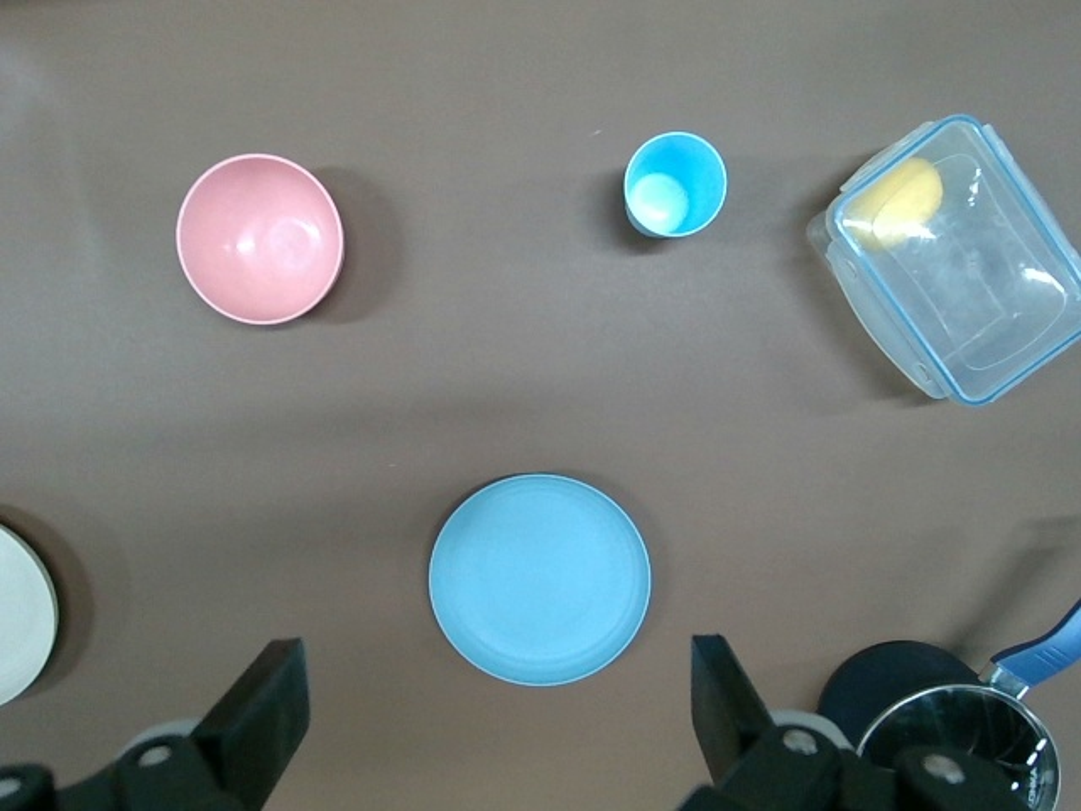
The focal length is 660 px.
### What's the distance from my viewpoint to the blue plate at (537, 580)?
60.6 centimeters

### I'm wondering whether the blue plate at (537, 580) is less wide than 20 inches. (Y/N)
Y

